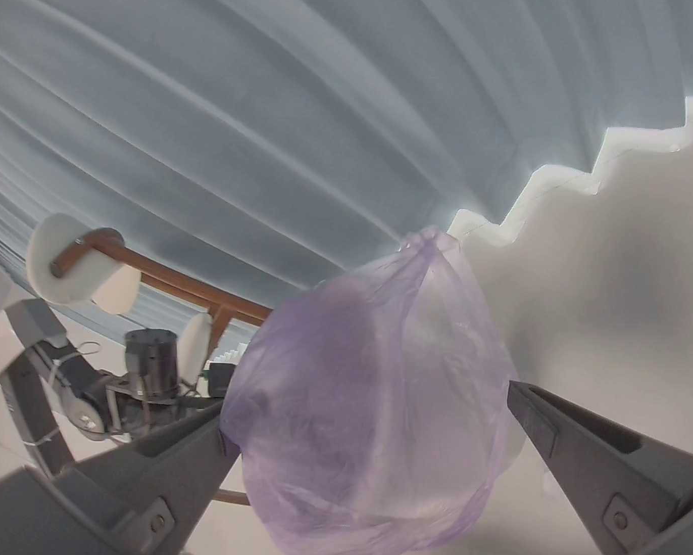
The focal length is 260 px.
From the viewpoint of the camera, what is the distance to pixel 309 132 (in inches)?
16.77

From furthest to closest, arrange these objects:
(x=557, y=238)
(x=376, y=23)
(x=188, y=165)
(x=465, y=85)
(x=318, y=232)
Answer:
(x=318, y=232)
(x=188, y=165)
(x=557, y=238)
(x=465, y=85)
(x=376, y=23)

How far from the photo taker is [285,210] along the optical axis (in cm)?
59.0

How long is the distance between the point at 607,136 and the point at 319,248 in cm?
71.3

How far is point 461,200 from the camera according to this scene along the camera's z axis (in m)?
0.54

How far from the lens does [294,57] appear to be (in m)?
0.36

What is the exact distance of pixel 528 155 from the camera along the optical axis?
1.427 feet

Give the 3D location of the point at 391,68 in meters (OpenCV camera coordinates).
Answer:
(0.052, -0.282, 0.292)

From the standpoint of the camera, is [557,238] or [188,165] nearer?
[557,238]

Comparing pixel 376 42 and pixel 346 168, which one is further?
pixel 346 168

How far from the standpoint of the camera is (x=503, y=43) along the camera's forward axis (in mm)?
256

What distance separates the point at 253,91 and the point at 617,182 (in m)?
0.69

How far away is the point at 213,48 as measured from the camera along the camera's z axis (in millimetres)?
315

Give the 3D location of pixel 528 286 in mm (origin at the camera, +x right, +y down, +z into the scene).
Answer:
(341, 21, 422)

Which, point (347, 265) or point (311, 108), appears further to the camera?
point (347, 265)

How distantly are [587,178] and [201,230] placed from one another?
924mm

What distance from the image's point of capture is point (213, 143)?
482 millimetres

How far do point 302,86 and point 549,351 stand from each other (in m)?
0.61

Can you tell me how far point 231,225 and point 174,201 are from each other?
0.527ft

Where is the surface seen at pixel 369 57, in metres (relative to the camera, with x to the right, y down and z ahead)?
(0.021, -0.284, 0.276)

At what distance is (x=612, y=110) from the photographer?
0.929ft

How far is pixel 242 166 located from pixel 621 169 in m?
0.79

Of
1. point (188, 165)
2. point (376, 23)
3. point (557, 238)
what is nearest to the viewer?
point (376, 23)
